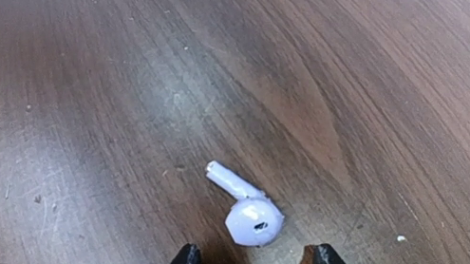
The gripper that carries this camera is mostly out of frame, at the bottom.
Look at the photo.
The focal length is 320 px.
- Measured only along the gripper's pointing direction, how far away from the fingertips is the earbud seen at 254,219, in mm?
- Approximately 6 mm.
